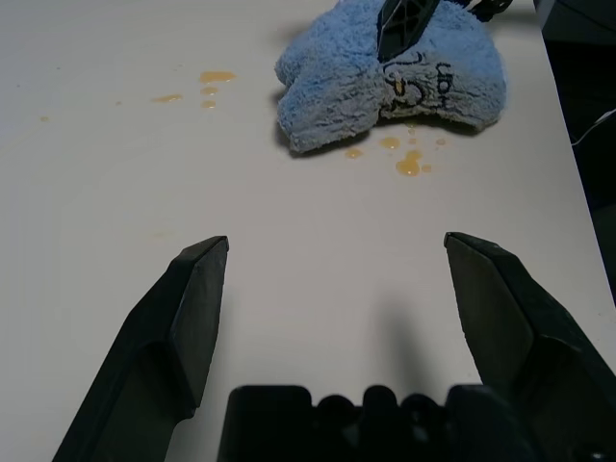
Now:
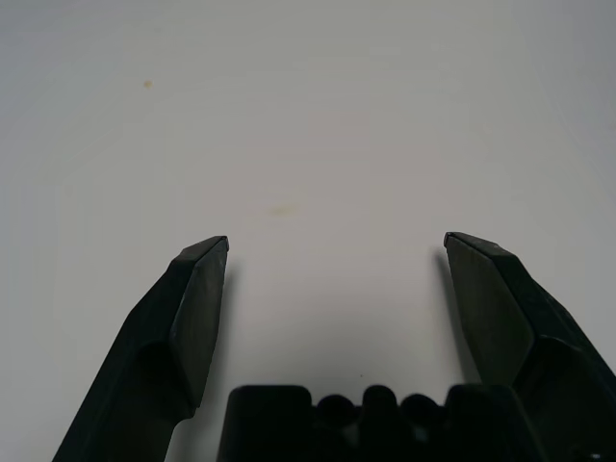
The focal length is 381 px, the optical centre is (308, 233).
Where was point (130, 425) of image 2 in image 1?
on the gripper
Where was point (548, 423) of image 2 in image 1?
on the gripper
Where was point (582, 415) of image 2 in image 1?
on the gripper
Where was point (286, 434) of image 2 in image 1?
on the gripper
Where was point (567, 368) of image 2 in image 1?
on the gripper
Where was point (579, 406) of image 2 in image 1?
on the gripper
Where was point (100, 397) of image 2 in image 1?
on the gripper
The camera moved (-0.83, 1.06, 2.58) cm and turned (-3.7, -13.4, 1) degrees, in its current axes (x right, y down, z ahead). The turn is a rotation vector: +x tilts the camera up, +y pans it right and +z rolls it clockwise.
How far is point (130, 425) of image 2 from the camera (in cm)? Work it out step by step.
Same point in image 1: it moves with the camera, so can't triangulate
Estimated depth ≈ 6.5 cm
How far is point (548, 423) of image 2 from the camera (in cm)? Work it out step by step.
Same point in image 1: it moves with the camera, so can't triangulate
Estimated depth ≈ 7.9 cm
